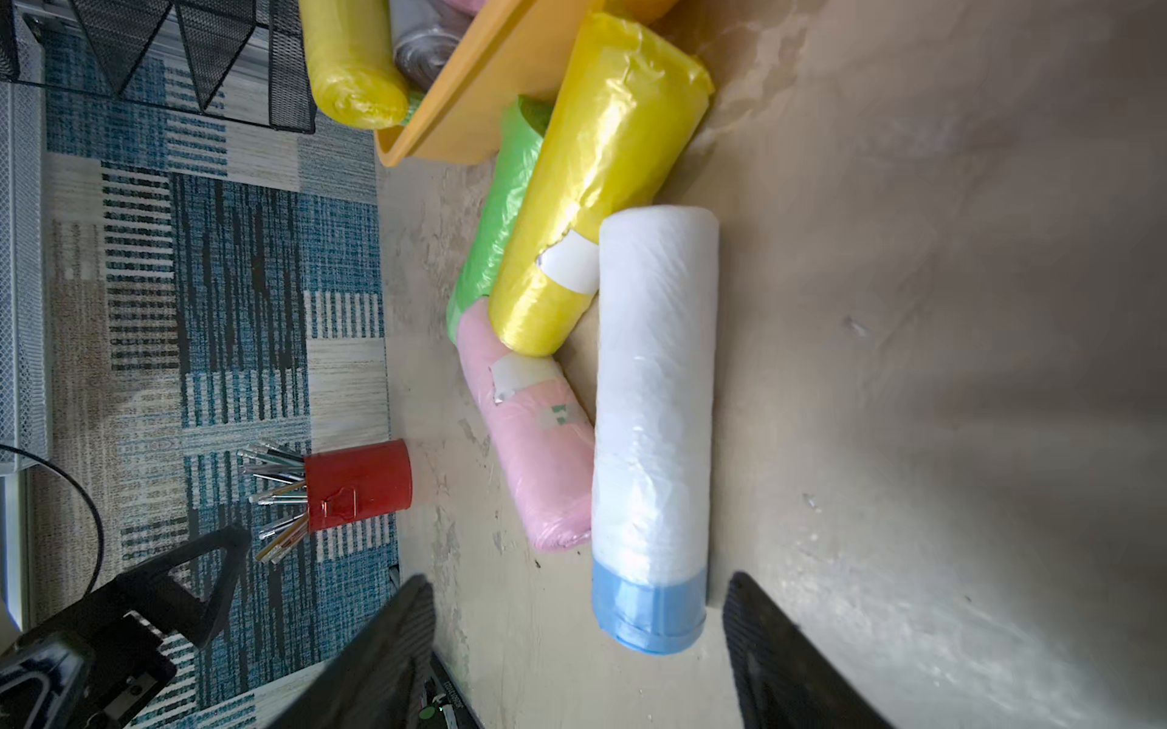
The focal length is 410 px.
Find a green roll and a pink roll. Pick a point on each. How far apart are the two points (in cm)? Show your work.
Green roll: at (529, 115), depth ~ 19.5 cm
Pink roll: at (532, 414), depth ~ 19.9 cm
Offset in the image plane ~ 13.3 cm
Depth offset = 19.9 - 19.5 = 0.4 cm
Straight-line distance = sqrt(offset in the image plane**2 + depth offset**2) = sqrt(13.3**2 + 0.4**2) = 13.3 cm
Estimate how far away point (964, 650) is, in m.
0.10
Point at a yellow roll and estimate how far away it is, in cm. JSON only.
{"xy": [634, 92], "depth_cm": 13.2}
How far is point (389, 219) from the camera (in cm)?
56.6
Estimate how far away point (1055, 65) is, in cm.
8.8
